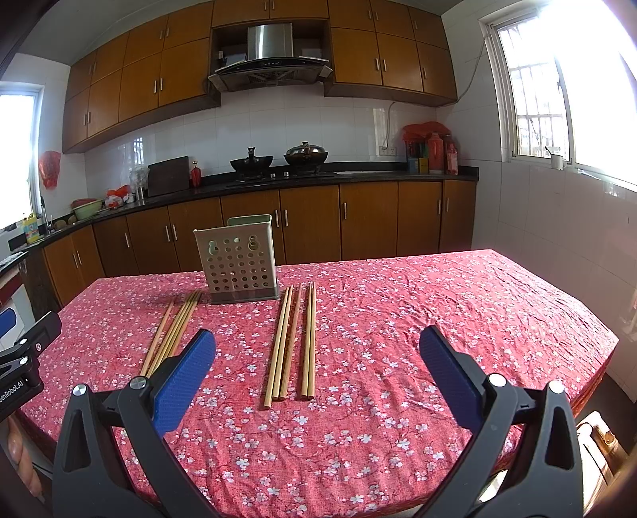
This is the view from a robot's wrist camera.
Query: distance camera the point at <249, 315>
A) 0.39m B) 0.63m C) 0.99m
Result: A) 0.39m
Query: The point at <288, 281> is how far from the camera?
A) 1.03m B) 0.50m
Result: B) 0.50m
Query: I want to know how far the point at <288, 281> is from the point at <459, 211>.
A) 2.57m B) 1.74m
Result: B) 1.74m
